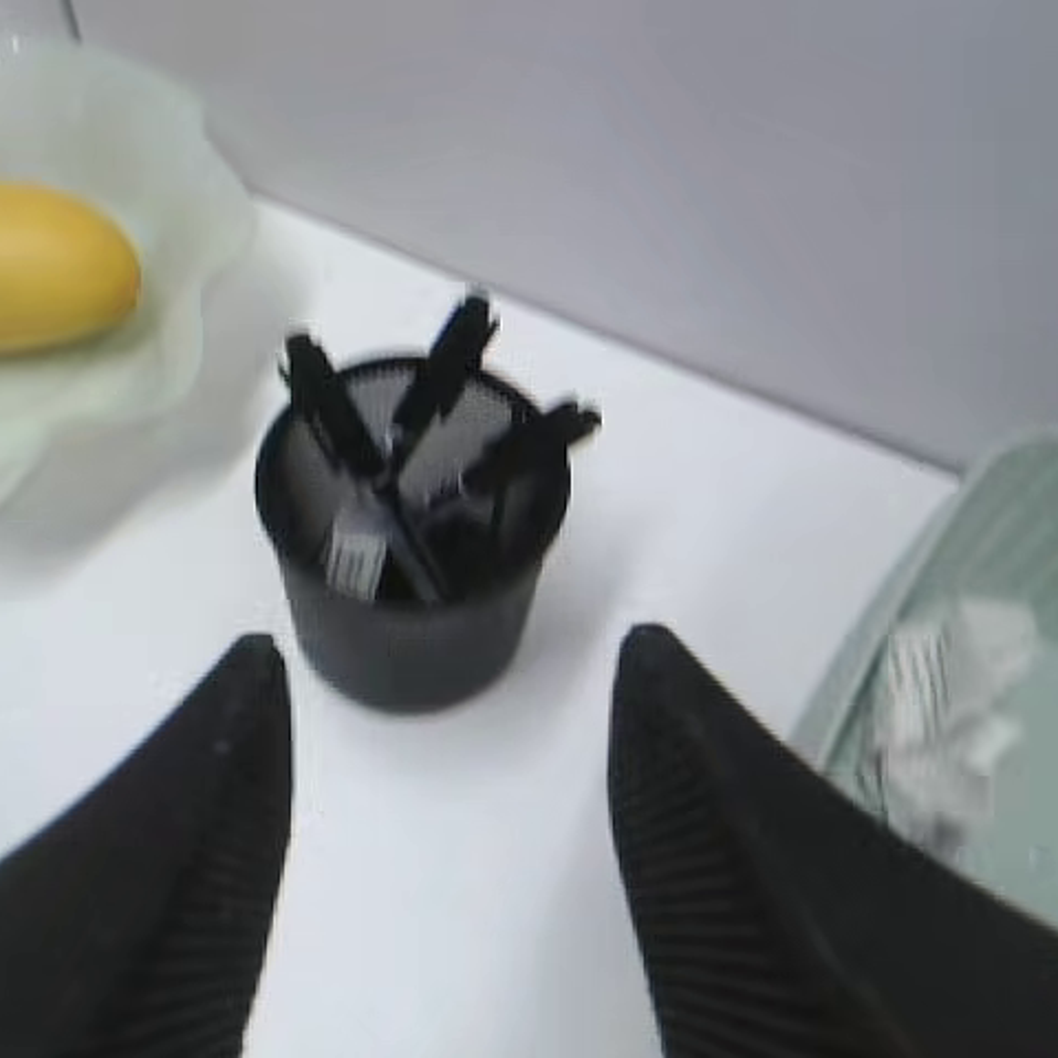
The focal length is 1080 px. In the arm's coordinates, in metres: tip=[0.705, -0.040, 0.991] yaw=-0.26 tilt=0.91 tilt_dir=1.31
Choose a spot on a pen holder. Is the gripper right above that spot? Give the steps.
Pen holder: pixel (400, 651)
Where the gripper would land: (442, 927)
Error right in the picture ≈ -0.012 m
Error up in the picture ≈ 0.065 m
Picture right, in the arm's axes = (cos(yaw), sin(yaw)) = (cos(-0.26), sin(-0.26)) = (0.966, -0.257)
Picture up, in the arm's axes = (-sin(yaw), cos(yaw)) = (0.257, 0.966)
Move = error right × picture right + error up × picture up = -0.012 × (0.966, -0.257) + 0.065 × (0.257, 0.966) = (0.005, 0.066) m
Target = tip + move = (0.705, -0.040) + (0.005, 0.066) = (0.710, 0.026) m
Distance to move = √(0.005² + 0.066²) = 0.066 m
Lined up (within 0.02 m)? 0.066 ≥ 0.02, so no
